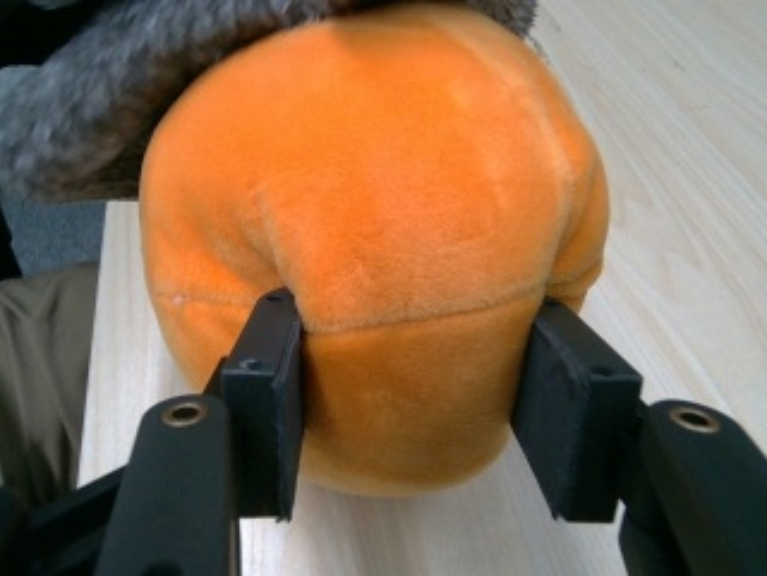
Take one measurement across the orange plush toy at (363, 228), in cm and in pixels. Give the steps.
Real size ≈ 7.9 cm
Edges: (163, 118), (530, 321)
Size in pixels = √((530 − 163)² + (321 − 118)²) = 419 px
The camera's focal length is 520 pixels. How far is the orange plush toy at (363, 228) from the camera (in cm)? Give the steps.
Depth = focal length × real size ÷ size in pixels = 520 × 7.9 ÷ 419 = 9.8 cm
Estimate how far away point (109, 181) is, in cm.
14.3
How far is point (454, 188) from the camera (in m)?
0.080
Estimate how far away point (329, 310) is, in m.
0.081
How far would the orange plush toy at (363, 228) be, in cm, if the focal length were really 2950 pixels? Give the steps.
Depth = focal length × real size ÷ size in pixels = 2950 × 7.9 ÷ 419 = 55.6 cm
